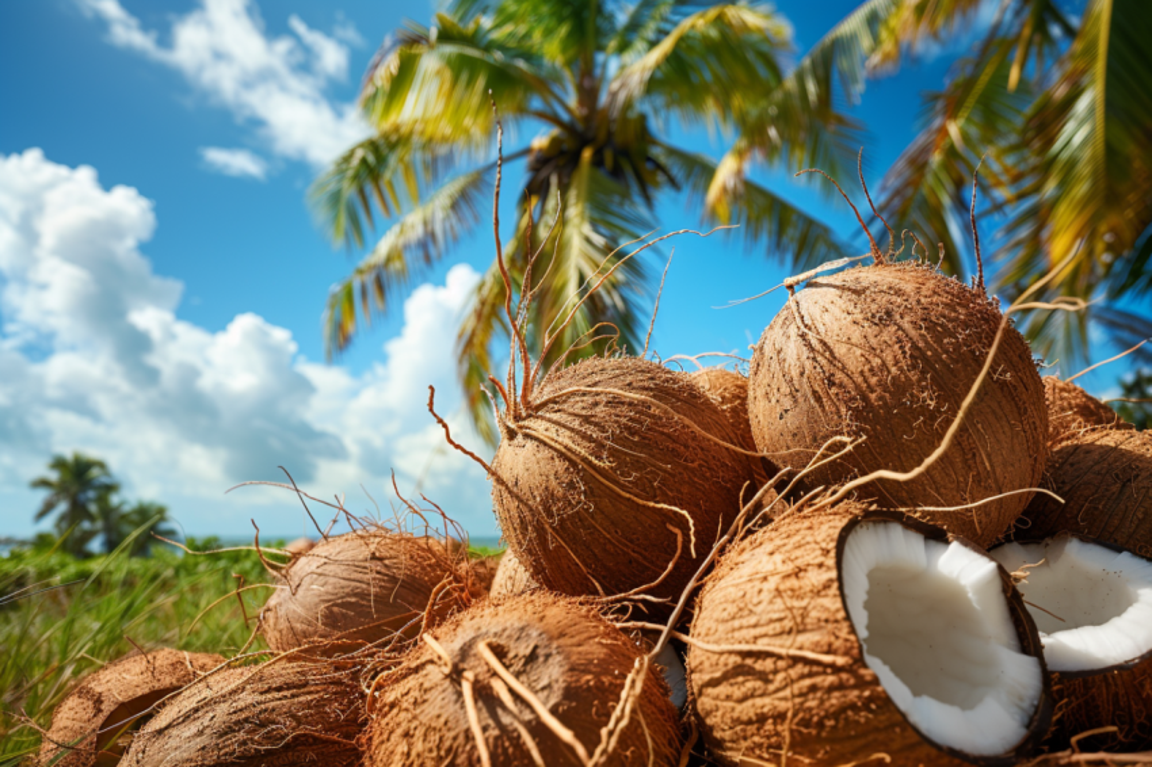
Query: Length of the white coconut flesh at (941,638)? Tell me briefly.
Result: Somewhere around 9.7 cm.
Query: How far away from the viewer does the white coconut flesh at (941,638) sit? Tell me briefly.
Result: 31.7 cm or so.
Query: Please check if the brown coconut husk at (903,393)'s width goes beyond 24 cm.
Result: No.
